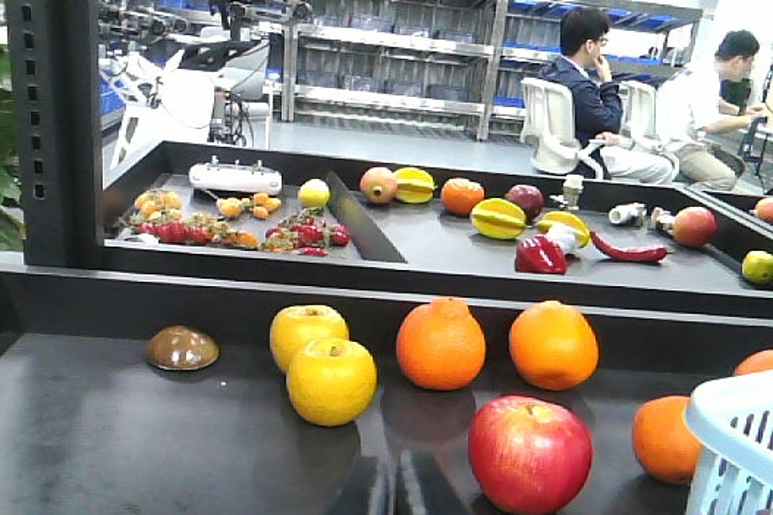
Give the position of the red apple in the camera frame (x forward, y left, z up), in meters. (0.551, -0.099, -0.088)
